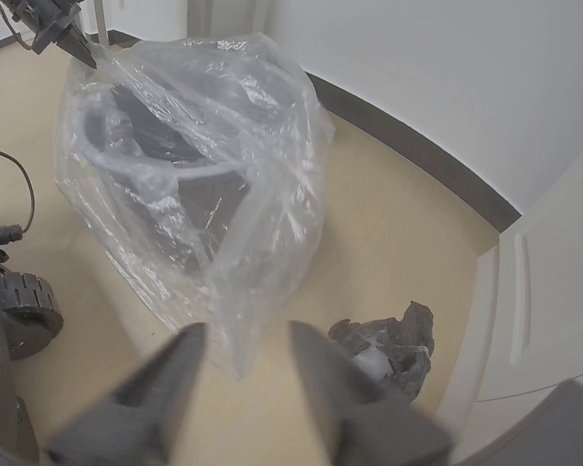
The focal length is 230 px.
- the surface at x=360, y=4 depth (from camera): 18.7 inches.
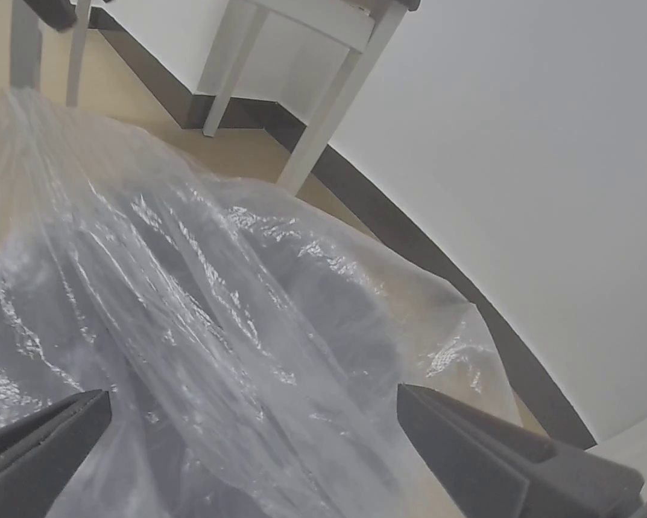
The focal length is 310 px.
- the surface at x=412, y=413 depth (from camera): 3.8 inches.
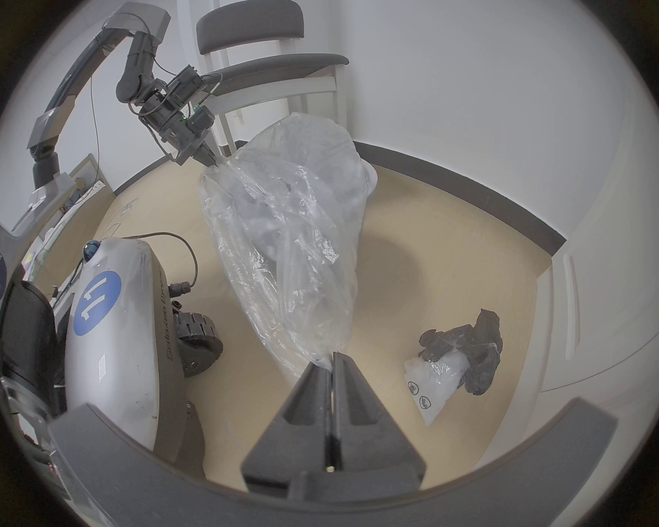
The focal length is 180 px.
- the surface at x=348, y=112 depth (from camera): 27.5 inches.
